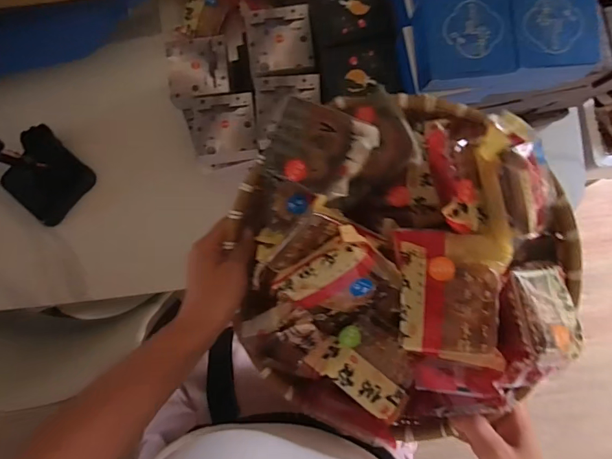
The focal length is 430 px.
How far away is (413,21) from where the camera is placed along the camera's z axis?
474 millimetres

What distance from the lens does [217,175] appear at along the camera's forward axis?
0.653 metres

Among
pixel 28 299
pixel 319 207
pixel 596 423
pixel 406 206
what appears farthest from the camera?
pixel 596 423

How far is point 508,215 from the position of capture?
35.7 centimetres

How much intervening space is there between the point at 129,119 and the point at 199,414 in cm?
51.5

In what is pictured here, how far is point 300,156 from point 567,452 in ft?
4.907

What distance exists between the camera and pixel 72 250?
0.724 meters

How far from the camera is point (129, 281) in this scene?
0.778 meters

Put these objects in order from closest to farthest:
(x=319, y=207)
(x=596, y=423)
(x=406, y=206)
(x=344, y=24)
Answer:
(x=319, y=207)
(x=406, y=206)
(x=344, y=24)
(x=596, y=423)

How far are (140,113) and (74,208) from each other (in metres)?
0.201

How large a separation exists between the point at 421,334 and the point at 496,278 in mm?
75

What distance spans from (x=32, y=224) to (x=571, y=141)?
3.043 feet

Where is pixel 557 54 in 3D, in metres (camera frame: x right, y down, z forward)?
(0.248, -0.173, 0.440)

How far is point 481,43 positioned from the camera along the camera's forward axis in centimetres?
43.8

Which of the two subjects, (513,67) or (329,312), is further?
(513,67)

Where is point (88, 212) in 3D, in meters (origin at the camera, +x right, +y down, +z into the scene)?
(-0.385, -0.029, 0.737)

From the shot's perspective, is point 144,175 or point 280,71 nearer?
point 280,71

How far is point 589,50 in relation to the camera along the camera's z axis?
0.441m

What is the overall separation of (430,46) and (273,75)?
8.29 inches

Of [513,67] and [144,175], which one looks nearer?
[513,67]

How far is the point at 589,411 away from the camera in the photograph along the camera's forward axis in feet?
4.532

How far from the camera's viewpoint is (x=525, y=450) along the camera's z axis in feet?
1.240

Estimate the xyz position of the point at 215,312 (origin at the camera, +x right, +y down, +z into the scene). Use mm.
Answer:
(-88, 80, 407)
